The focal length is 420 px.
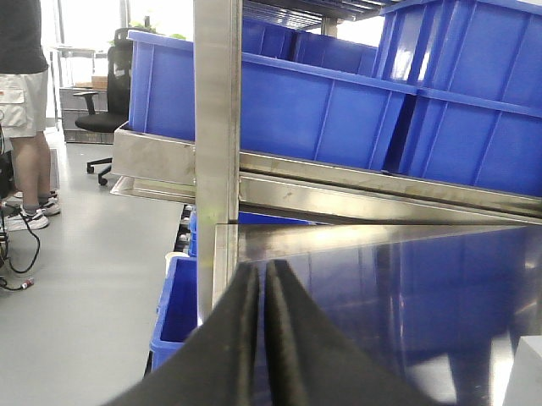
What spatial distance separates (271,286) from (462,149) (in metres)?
0.744

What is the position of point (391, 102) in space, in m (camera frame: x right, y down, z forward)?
(0.219, -0.142, 0.713)

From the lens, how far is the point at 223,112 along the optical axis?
0.589m

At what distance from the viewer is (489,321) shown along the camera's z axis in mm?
419

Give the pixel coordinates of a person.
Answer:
[21, 111]

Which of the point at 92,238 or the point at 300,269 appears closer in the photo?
the point at 300,269

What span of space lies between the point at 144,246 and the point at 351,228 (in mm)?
1881

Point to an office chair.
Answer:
(106,118)

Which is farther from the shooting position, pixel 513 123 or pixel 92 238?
pixel 92 238

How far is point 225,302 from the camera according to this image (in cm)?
9.3

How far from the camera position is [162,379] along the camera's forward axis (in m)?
0.065

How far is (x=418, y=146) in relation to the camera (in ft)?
2.448

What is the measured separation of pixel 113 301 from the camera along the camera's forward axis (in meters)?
1.823

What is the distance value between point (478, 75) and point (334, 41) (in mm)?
731

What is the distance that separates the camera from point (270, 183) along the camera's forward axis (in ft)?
2.123

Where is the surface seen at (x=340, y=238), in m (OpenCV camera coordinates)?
(0.111, 0.076, 0.596)

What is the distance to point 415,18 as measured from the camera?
79.0cm

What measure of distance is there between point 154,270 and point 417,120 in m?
1.664
